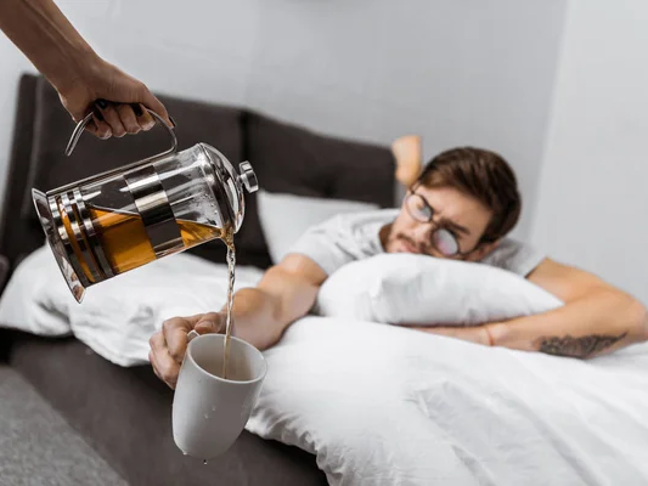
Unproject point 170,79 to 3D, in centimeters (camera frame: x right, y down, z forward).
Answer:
(-36, -39, 169)

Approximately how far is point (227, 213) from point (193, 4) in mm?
1061

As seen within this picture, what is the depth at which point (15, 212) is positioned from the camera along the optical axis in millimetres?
1561

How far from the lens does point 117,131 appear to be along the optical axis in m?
0.75

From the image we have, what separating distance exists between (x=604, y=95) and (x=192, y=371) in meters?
2.37

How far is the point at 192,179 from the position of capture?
71 centimetres

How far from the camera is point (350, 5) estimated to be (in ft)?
7.16

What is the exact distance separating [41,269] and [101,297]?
309 millimetres

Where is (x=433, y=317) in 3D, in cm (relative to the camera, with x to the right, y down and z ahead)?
(17, 12, 115)

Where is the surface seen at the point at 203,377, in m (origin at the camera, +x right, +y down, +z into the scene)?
(-0.11, 0.12, 0.66)

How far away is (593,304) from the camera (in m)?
1.28

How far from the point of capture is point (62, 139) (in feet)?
4.93

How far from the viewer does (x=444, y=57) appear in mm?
2437

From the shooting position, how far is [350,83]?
87.8 inches

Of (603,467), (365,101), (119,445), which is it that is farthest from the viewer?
(365,101)

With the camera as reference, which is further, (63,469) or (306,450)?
(63,469)

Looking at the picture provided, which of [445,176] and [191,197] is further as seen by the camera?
[445,176]

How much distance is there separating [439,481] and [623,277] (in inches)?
78.4

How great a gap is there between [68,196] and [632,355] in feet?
3.44

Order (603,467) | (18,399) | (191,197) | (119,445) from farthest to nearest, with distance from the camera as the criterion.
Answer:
(18,399) > (119,445) > (603,467) > (191,197)

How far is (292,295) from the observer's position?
1138mm

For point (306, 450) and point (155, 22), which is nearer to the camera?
point (306, 450)

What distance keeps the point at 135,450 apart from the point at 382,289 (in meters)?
0.43
